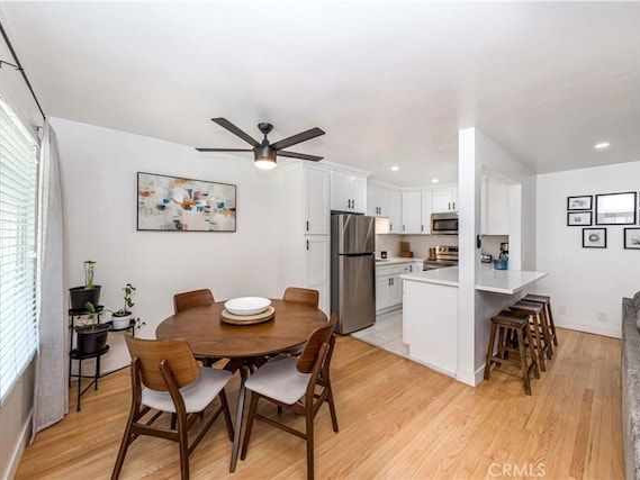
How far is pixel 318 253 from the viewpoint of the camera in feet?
12.2

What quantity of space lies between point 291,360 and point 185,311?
95cm

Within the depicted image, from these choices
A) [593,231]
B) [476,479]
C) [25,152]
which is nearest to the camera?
[476,479]

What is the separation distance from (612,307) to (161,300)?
18.2 ft

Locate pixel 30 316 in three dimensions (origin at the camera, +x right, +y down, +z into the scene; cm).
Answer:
(-201, 53, 199)

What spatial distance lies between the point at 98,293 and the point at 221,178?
169cm

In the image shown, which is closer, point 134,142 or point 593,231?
point 134,142

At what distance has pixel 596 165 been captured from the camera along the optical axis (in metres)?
3.77

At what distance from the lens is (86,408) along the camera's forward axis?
2.21 metres

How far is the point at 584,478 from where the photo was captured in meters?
1.57

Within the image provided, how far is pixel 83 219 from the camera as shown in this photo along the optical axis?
2.57 m

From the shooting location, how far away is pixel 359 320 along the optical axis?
13.0 feet

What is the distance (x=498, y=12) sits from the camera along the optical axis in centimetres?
124

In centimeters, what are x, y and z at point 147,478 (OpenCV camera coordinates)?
(-96, 133, 159)

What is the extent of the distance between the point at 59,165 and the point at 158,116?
87 cm

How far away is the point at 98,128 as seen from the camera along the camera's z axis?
263 centimetres

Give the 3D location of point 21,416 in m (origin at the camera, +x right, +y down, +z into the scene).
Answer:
(-1.86, 1.10, 1.79)

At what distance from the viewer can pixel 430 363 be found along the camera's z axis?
2.90m

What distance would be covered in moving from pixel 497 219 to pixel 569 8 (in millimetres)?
3349

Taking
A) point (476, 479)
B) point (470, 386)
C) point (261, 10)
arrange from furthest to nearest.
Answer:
point (470, 386), point (476, 479), point (261, 10)

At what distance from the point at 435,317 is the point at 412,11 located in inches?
99.6

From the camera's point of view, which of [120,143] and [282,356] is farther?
[120,143]

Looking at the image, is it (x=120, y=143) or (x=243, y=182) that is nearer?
(x=120, y=143)
